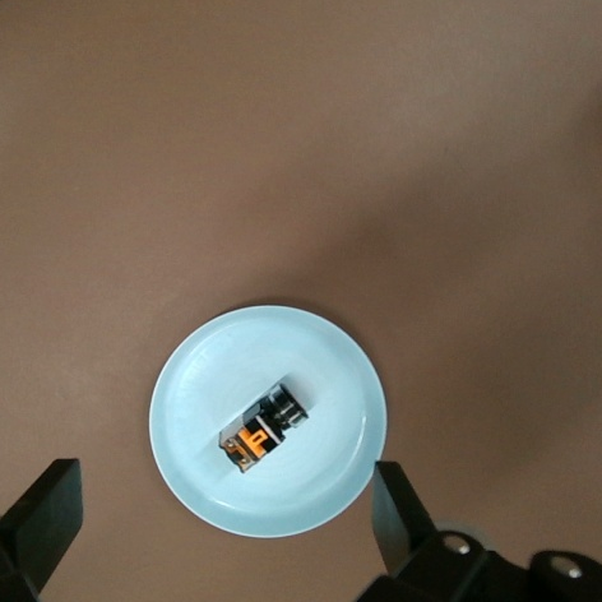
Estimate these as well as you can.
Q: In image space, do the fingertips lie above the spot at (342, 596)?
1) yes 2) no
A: 1) yes
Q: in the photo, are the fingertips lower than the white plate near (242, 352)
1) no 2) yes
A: 2) yes
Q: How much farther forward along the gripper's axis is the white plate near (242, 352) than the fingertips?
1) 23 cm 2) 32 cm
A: 1) 23 cm
